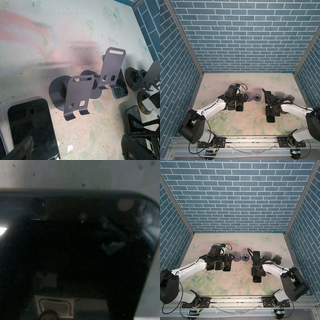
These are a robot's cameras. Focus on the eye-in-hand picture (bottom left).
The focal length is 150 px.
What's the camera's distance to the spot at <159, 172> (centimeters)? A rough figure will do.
I'd say 8 centimeters.
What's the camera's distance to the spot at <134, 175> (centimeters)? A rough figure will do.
I'd say 8 centimeters.
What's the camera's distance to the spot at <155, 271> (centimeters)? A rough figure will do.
I'd say 10 centimeters.
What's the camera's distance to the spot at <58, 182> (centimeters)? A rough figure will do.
I'd say 7 centimeters.
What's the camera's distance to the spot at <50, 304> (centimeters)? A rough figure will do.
I'd say 7 centimeters.
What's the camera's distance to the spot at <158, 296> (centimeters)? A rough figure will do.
I'd say 10 centimeters.
